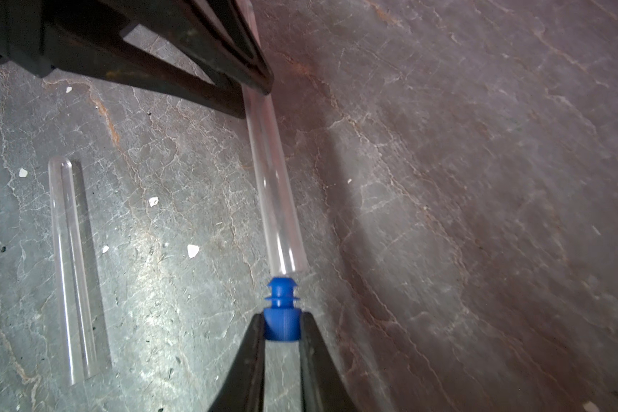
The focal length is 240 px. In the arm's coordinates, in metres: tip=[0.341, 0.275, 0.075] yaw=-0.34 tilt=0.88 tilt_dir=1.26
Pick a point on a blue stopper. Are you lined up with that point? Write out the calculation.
Blue stopper: pixel (279, 287)
Going straight down, the gripper lands at: (280, 331)
Offset right in the picture ≈ 0.000 m
Offset up in the picture ≈ 0.015 m
Picture right, in the arm's axes = (cos(yaw), sin(yaw)) = (cos(-0.34), sin(-0.34)) = (0.943, -0.333)
Picture up, in the arm's axes = (-sin(yaw), cos(yaw)) = (0.333, 0.943)
Move = offset right × picture right + offset up × picture up = 0.000 × (0.943, -0.333) + 0.015 × (0.333, 0.943) = (0.005, 0.014) m
Goal = tip + move = (0.341, 0.275) + (0.005, 0.014) = (0.346, 0.289) m
Length of the move = √(0.005² + 0.014²) = 0.015 m
Lined up (within 0.02 m)? 0.015 < 0.02, so yes
